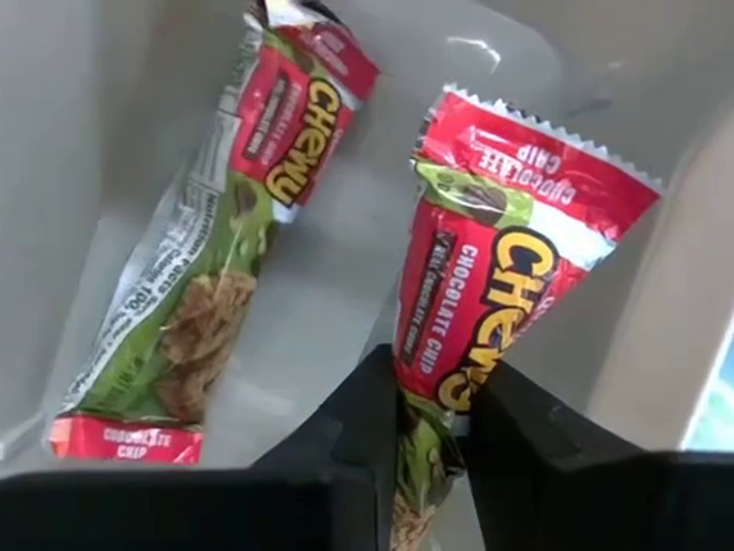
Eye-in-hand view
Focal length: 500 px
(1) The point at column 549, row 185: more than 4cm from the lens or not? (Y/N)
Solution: Y
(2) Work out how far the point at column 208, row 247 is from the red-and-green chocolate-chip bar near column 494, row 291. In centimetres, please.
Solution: 8.1cm
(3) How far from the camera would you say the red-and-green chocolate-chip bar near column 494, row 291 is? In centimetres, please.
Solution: 7.8cm
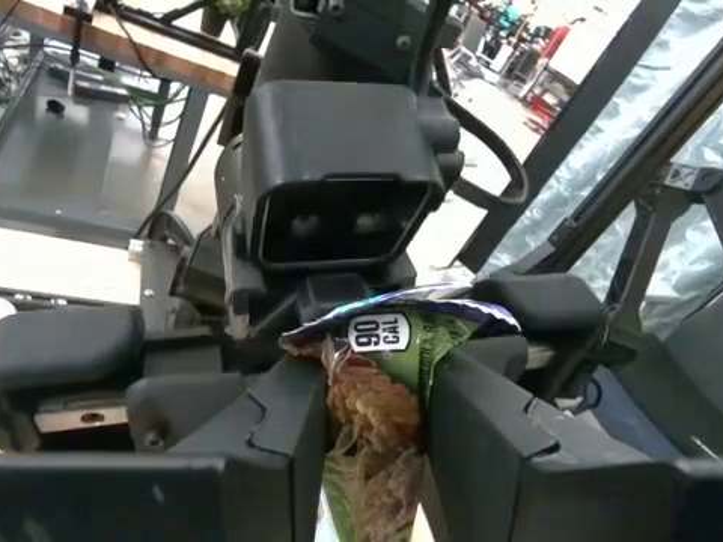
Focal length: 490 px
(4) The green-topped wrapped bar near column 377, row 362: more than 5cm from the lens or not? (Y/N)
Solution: Y
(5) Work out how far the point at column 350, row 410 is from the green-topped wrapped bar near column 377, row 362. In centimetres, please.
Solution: 1.0cm
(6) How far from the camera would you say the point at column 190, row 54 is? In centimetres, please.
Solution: 127.5cm
